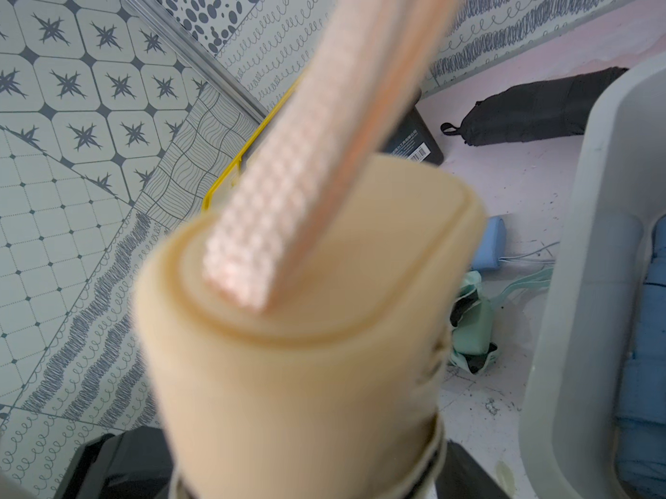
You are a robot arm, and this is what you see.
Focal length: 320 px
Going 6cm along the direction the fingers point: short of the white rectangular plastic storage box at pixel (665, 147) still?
Yes
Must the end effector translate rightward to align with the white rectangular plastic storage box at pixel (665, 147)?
Yes
